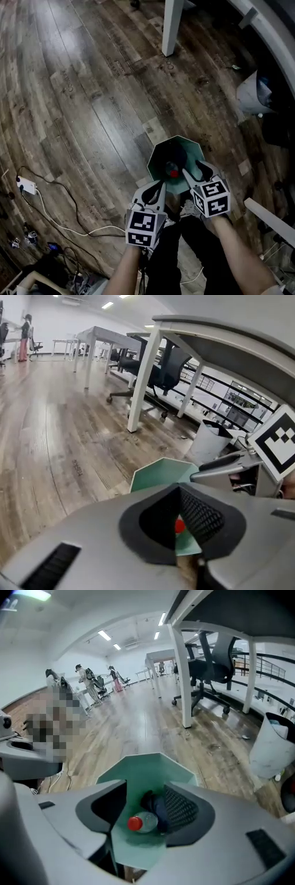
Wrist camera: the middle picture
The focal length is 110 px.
[INFO] farther object (the bin wall at (x=160, y=472) | the spot at pixel (x=184, y=418)): The spot at pixel (x=184, y=418).
[INFO] larger camera distance the spot at pixel (x=176, y=399) or the spot at pixel (x=156, y=450): The spot at pixel (x=176, y=399).
[INFO] the spot at pixel (x=91, y=421) depth estimate: 30 in.
[INFO] d(the bin wall at (x=160, y=472), the spot at pixel (x=89, y=420)): 28 in.
[INFO] the spot at pixel (x=188, y=431) camera range: 39 in.
[INFO] the spot at pixel (x=246, y=345) range from camera: 6 in.
